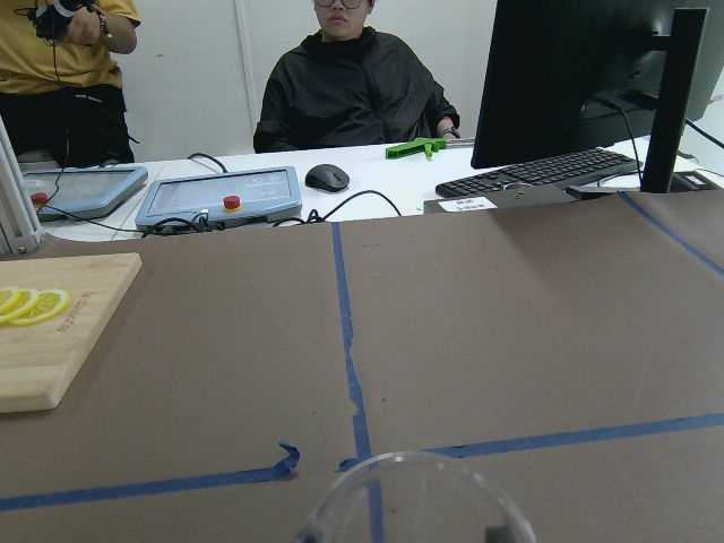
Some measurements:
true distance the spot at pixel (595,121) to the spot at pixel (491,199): 19.3 cm
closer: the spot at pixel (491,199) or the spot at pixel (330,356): the spot at pixel (330,356)
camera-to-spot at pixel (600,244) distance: 61.8 cm
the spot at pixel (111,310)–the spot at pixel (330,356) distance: 23.5 cm
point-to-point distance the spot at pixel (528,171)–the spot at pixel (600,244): 49.5 cm
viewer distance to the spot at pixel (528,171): 107.8 cm
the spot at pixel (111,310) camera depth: 52.3 cm
